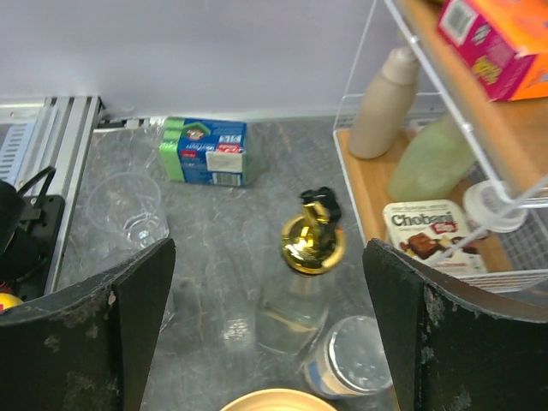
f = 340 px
Operator: Looking at the image, how far left or right of the fingertips is the gold cap at (312, 240)?
(A) right by 1in
(B) left by 1in
Robot: A
Operator: Please estimate the fingertips' distance from the yellow plate at (278, 398).
(A) 27in
(B) 17in
(C) 11in
(D) 7in
Robot: C
